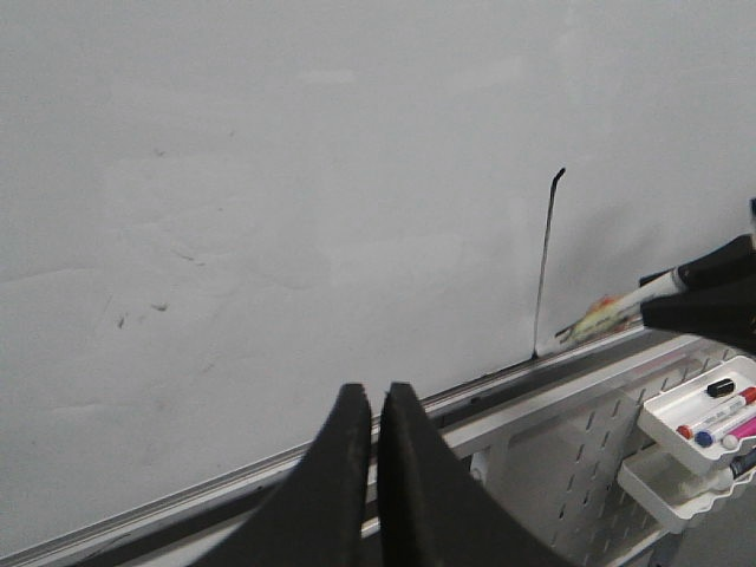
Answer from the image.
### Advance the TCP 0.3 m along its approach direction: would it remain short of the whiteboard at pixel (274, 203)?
no

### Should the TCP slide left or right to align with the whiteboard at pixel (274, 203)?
left

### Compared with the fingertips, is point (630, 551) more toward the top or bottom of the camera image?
bottom

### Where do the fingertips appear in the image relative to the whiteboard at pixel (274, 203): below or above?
below

